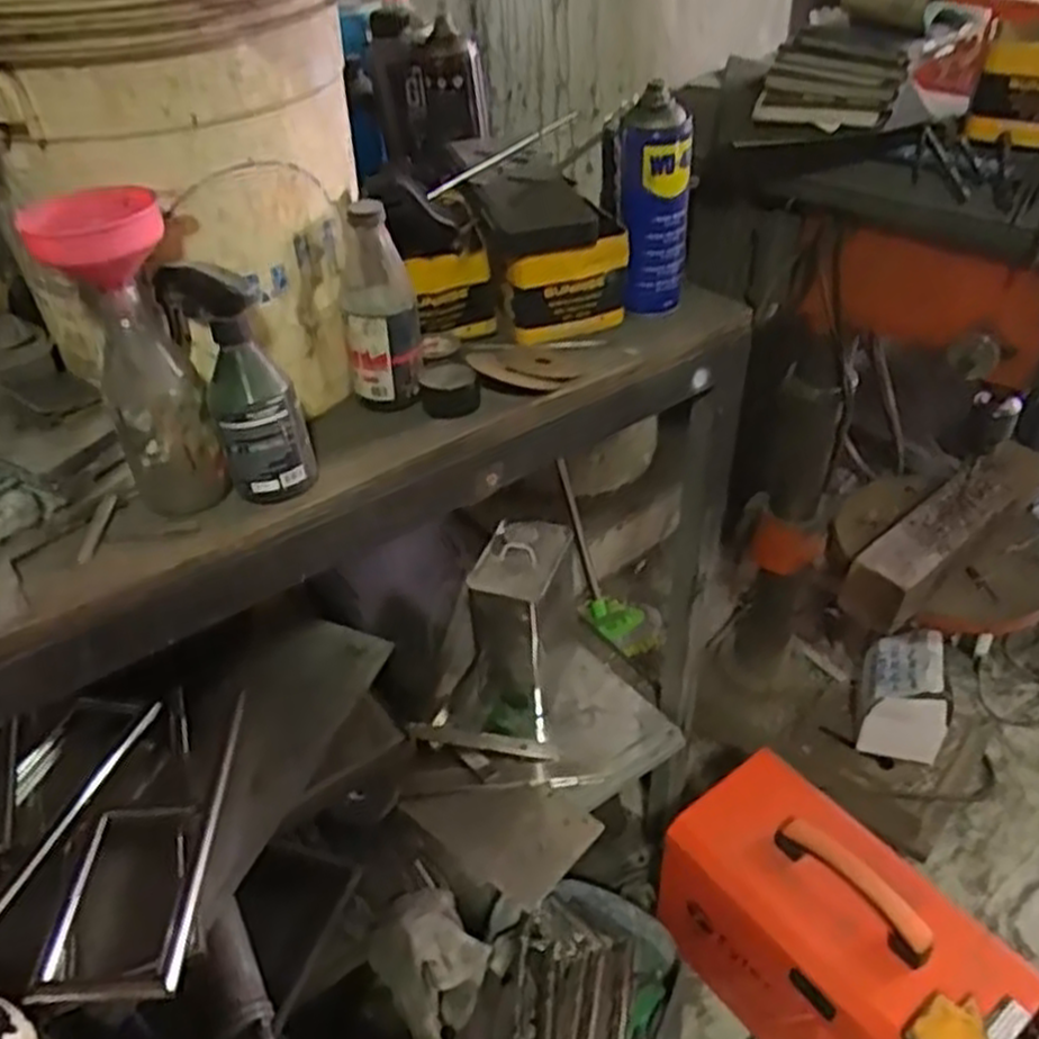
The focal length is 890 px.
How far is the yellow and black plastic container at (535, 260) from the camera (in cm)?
86.6
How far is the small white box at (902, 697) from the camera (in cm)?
151.1
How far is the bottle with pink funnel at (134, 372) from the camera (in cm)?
60.8
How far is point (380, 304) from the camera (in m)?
0.690
